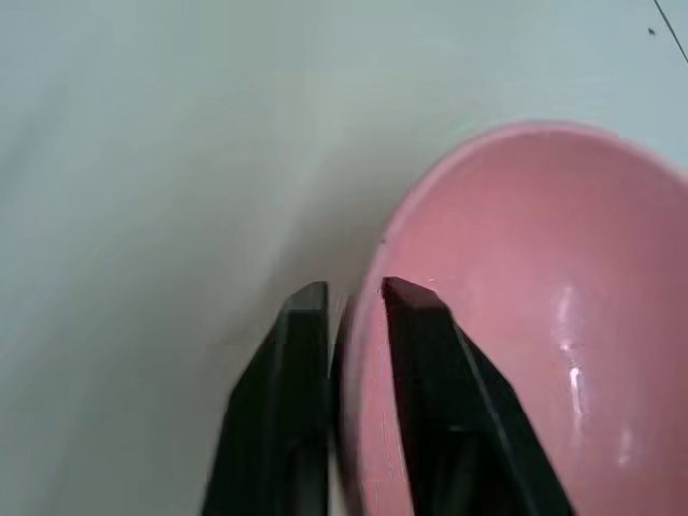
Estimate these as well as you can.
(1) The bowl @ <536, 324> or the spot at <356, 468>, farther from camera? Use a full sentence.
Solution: Comparing the spot at <356, 468> and the bowl @ <536, 324>, the more distant object is the bowl @ <536, 324>.
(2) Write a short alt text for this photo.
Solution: A black gripper holds the rim of a glossy pink bowl over a pale surface.
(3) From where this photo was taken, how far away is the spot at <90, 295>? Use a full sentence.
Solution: The distance from the camera to the spot at <90, 295> is 126 mm.
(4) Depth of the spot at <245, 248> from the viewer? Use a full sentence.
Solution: The photo places the spot at <245, 248> at a depth of 140 mm.
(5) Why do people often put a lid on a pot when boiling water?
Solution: A lid keeps the heat in, so the water boils faster.
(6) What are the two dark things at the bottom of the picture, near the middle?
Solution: The gripper's fingers
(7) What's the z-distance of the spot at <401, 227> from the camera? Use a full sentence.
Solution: The range from the camera to the spot at <401, 227> is 86 mm.
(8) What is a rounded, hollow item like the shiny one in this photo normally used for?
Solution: Holding food
